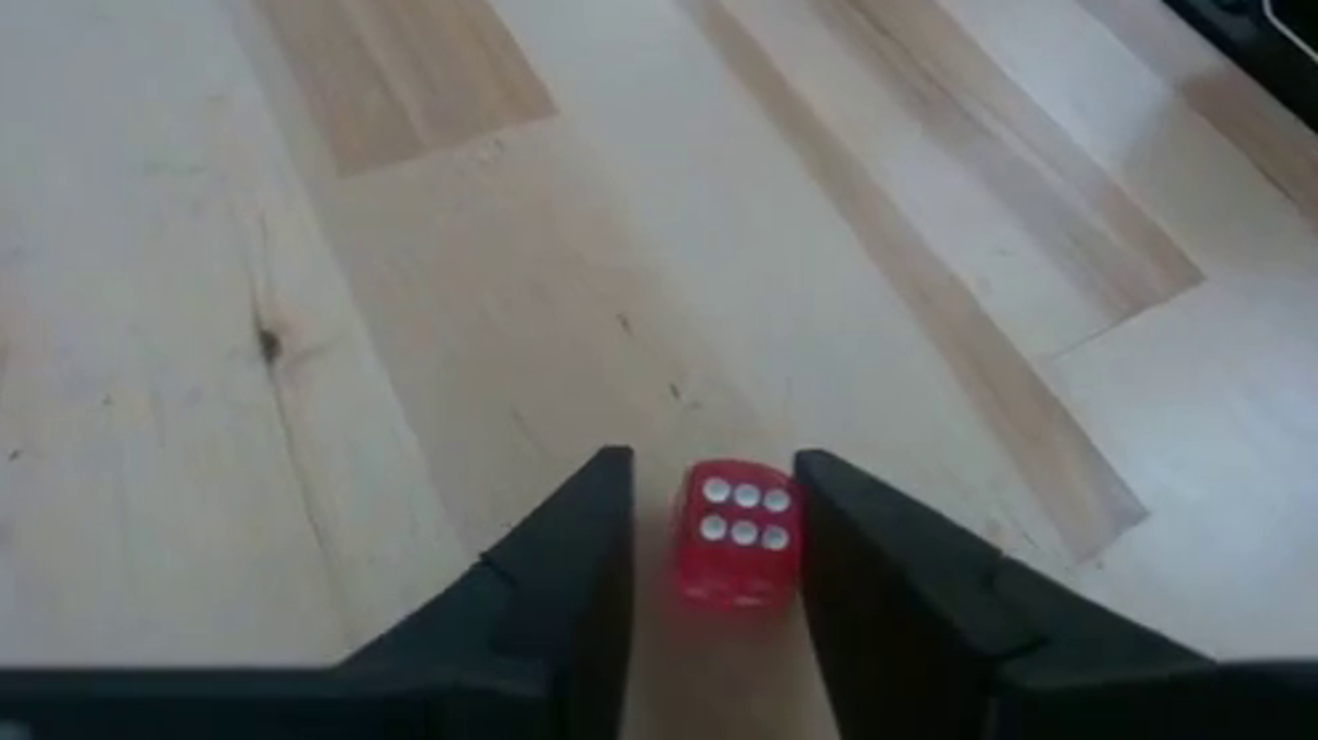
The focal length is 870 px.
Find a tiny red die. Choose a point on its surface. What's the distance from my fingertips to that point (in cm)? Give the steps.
Where the fingertips would meet: at (724, 483), depth ≈ 11.0 cm
Tiny red die: at (741, 501), depth ≈ 10.5 cm
Forward = object depth − fingertip depth = 10.5 − 11.0 = -0.5 cm
Right of the fingertips ≈ 0.2 cm
Down from the fingertips ≈ 0.1 cm
Total distance = √(forward² + right² + down²) = √((-0.5)² + 0.2² + 0.1²) = 0.5 cm
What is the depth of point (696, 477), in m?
0.11
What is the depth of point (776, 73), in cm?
15.9
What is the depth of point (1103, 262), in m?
0.15
